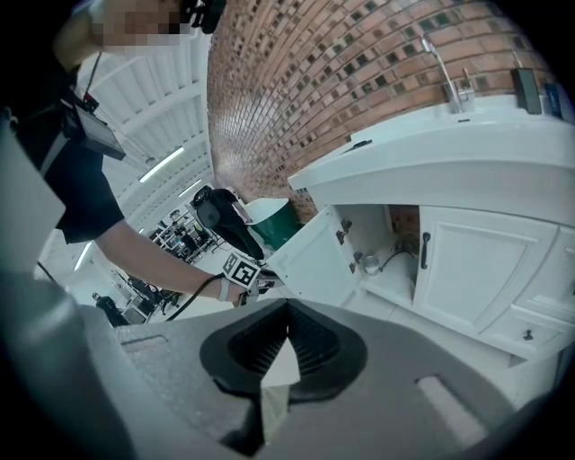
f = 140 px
- How far back from the lens is the cabinet door seen at (316, 260)?
- 0.5 metres
